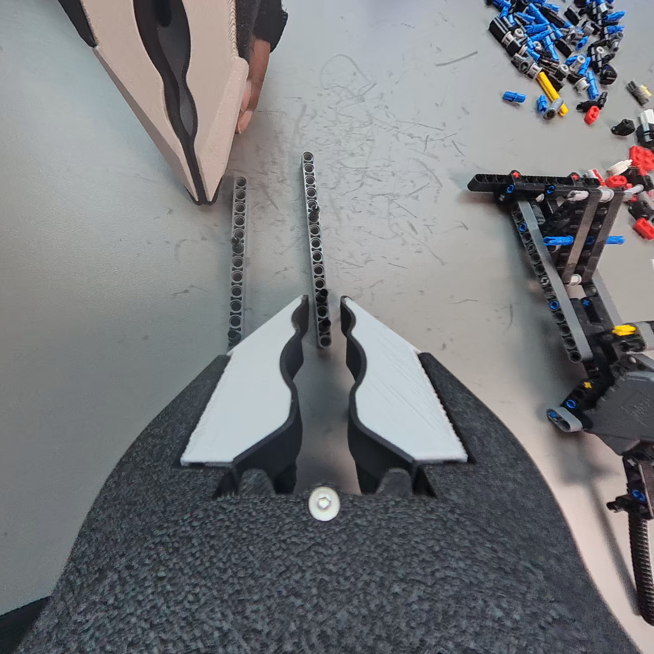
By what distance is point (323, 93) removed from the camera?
185 millimetres

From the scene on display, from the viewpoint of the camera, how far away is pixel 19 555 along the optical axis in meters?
0.113

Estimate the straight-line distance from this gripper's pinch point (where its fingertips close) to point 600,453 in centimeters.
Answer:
19.3

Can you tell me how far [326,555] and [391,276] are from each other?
147 mm

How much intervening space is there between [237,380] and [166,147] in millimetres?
125

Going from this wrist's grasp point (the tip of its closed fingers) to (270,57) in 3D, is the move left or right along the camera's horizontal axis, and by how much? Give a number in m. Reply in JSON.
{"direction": "left", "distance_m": 0.038}

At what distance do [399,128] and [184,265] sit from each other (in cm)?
17.0

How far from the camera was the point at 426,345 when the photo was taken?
16.3 centimetres

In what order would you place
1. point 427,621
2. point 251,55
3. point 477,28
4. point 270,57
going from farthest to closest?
point 477,28 → point 270,57 → point 251,55 → point 427,621

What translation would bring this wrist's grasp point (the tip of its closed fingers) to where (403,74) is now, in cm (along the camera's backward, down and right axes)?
(-4.9, -17.1, 5.6)

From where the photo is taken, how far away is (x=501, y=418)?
0.534ft

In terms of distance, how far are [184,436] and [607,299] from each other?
23.7 cm

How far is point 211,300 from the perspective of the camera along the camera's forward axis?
0.481 ft

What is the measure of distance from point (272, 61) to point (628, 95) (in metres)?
0.308

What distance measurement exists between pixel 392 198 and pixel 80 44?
8.09 inches

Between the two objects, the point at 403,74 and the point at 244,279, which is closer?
the point at 244,279

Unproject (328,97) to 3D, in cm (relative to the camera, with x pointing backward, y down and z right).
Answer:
(-18.6, -15.6, 0.1)

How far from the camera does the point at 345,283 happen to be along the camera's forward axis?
0.532 feet

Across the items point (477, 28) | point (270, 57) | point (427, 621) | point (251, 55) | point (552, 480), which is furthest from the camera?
point (477, 28)

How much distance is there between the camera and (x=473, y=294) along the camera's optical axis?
176mm

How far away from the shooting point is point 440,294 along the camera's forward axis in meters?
0.172

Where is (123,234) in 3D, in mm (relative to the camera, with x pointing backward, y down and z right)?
(-145, -49, -108)

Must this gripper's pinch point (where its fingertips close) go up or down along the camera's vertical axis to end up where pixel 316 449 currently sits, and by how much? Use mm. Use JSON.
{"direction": "down", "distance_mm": 78}

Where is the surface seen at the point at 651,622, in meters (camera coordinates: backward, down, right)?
(-0.148, 0.159, 0.175)

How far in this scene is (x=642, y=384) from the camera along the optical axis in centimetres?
13.5

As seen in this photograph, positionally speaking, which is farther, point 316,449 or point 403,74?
point 403,74
